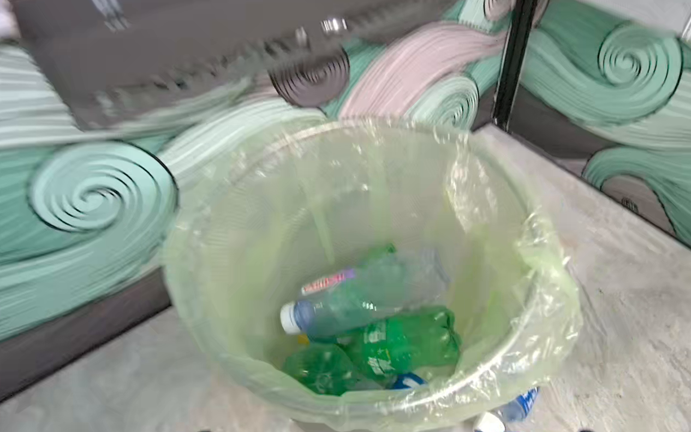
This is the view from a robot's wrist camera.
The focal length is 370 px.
The depth gap between the point at (216, 217) and the farther point at (345, 296) is nine centimetres.
The segment joining the point at (345, 296) and the point at (666, 344) has a length of forty-six centimetres.
The distance between the lens and the point at (661, 406) is forty centimetres.
The point at (683, 299) lies at roughly forty-eight centimetres from the camera.
The depth of the point at (647, 211) is sixty-four centimetres.
A straight line from the point at (647, 211) to the point at (683, 299) would be twenty-two centimetres long.
The camera sees the point at (630, 159) at a depth of sixty-four centimetres.
The estimated depth of the point at (666, 344) from the camera is forty-five centimetres.
